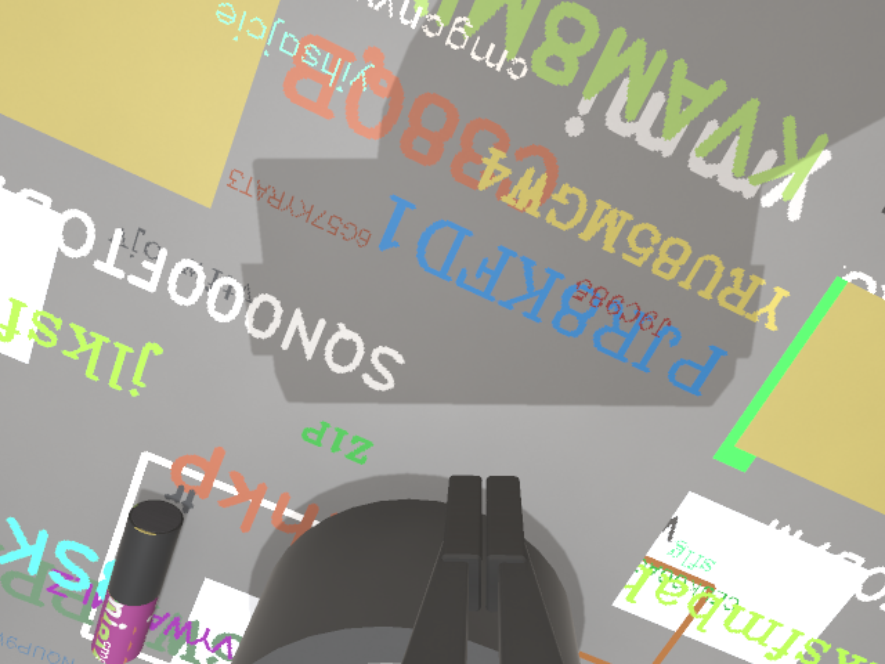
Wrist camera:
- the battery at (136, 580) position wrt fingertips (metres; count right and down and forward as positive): (-0.10, 0.05, 0.03)
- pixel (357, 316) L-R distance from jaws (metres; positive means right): -0.03
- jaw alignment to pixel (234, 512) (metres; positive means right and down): (-0.07, 0.03)
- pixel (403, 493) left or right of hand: left
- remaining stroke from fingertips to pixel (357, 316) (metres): 0.04
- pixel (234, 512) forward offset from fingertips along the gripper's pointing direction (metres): 0.04
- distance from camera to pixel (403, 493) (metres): 0.19
